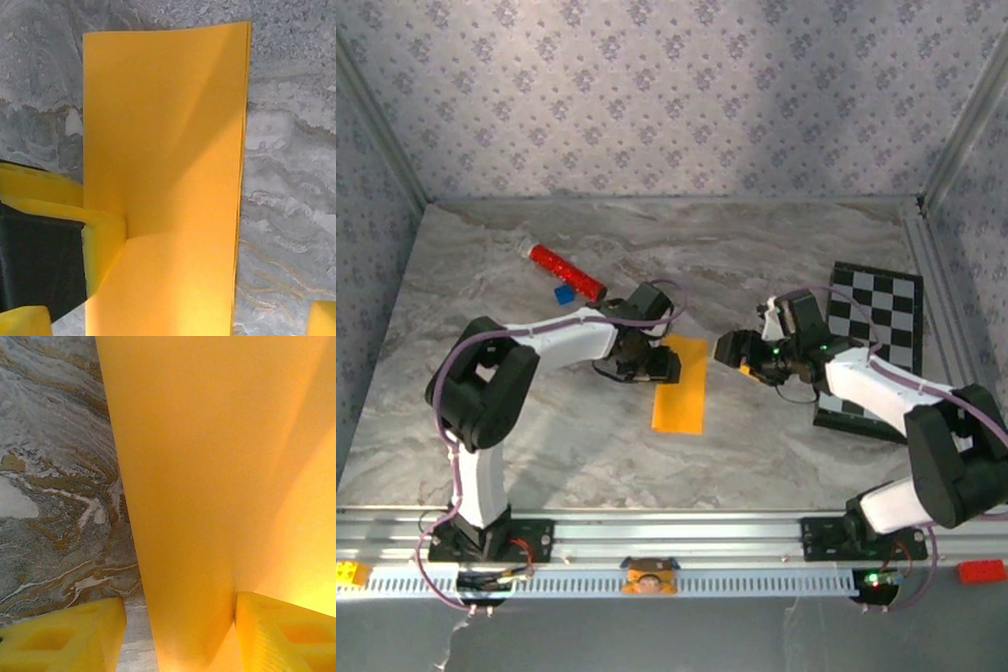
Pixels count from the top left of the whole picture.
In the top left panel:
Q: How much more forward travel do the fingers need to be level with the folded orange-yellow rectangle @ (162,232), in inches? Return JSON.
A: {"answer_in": 3.9}
